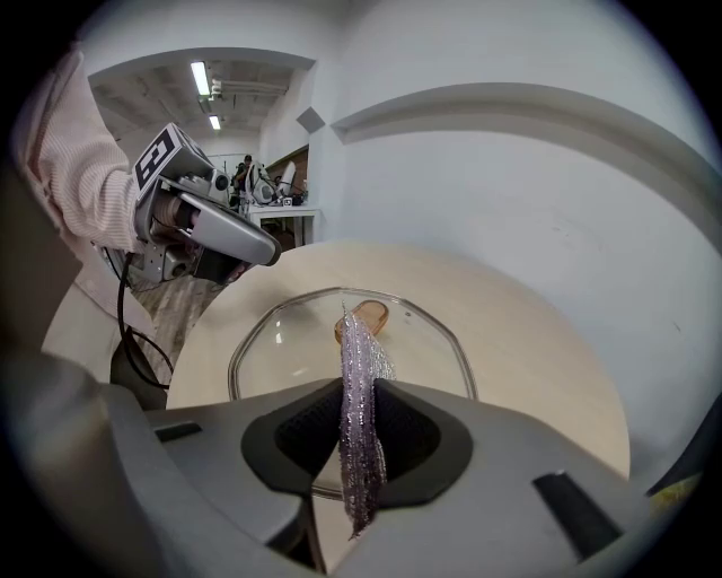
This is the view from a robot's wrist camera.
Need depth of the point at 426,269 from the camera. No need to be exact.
~509 millimeters
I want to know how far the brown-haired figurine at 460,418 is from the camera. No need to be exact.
not in this picture
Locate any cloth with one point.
358,344
